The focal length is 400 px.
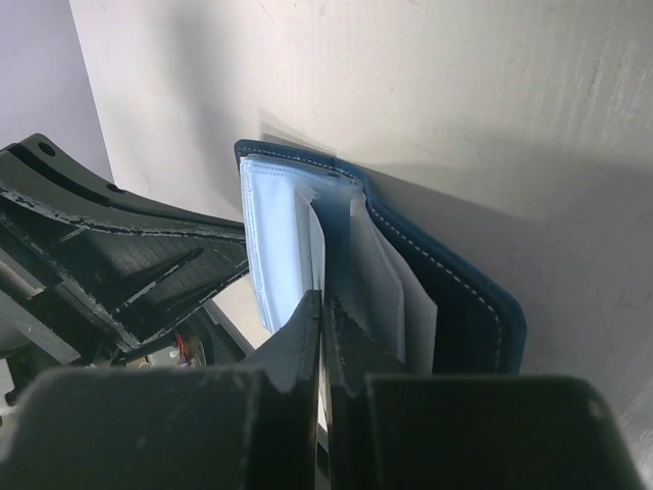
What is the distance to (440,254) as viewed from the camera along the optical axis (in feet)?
0.39

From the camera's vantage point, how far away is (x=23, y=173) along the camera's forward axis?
0.15 metres

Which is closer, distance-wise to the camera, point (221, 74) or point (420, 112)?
point (420, 112)

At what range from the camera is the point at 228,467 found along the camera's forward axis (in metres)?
0.03

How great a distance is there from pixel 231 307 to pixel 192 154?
4.58 inches

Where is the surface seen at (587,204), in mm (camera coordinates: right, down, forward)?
(62, -10, 93)

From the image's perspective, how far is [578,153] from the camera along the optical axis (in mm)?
92

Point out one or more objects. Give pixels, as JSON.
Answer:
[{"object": "clear sleeves", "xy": [270, 245]}]

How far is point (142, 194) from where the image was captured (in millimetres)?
415

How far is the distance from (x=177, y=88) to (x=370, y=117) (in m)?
0.18

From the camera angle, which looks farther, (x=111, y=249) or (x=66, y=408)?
(x=111, y=249)

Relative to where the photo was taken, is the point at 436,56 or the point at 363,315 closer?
the point at 436,56

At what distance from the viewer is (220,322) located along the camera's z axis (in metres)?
0.35

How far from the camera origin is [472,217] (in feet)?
0.39

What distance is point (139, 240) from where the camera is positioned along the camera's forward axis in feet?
0.58

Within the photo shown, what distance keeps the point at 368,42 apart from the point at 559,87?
0.06m

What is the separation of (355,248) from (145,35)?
0.818ft

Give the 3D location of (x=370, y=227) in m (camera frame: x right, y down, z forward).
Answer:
(0.015, -0.007, 0.132)
